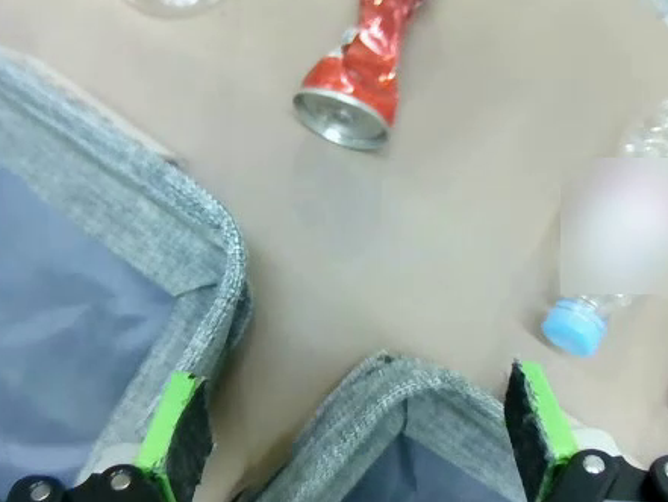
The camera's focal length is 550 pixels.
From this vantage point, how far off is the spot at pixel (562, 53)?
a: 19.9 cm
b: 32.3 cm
b
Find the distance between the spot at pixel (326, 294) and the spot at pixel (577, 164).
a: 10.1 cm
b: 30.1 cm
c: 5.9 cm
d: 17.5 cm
d
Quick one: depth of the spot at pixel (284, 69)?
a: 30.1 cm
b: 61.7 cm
a
